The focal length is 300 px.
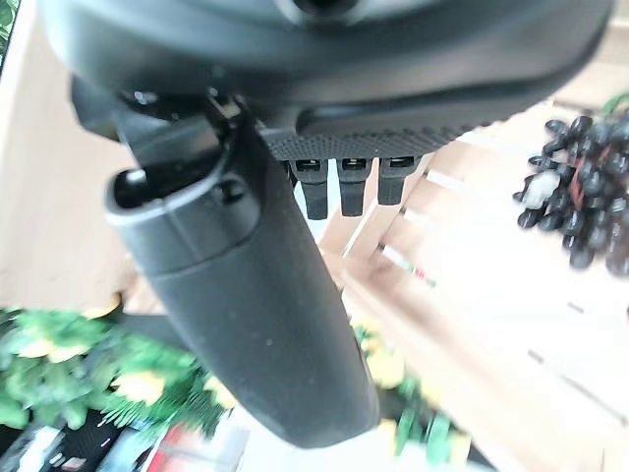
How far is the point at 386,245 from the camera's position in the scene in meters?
0.380

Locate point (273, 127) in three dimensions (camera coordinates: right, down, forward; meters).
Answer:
(-0.009, -0.025, 0.065)

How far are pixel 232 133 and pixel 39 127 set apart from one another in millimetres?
149

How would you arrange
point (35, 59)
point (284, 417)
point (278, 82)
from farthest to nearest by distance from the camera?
point (35, 59) → point (284, 417) → point (278, 82)

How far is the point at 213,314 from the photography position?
2.79 inches

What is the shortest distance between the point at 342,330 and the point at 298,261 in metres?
0.034

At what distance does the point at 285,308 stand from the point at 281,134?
0.044 m

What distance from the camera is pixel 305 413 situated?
0.097m

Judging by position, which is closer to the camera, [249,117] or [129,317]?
[249,117]

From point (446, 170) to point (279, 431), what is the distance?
12.81 inches

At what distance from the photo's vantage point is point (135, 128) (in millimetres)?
54

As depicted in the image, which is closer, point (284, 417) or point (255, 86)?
point (255, 86)

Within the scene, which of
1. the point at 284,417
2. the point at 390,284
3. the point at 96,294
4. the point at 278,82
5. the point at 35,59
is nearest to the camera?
the point at 278,82

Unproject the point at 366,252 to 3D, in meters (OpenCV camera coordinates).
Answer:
(0.068, 0.011, 0.382)

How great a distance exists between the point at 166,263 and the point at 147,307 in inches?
7.12

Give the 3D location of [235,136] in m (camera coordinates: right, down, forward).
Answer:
(-0.015, -0.021, 0.059)

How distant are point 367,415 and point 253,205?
0.092 metres

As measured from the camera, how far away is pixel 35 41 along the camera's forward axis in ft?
0.426

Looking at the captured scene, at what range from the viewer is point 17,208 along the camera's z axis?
0.504 feet

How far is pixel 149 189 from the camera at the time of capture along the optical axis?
0.198 ft

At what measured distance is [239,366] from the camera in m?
0.080

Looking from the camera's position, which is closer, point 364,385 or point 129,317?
point 364,385

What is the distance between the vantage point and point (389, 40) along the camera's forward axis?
0.046 metres
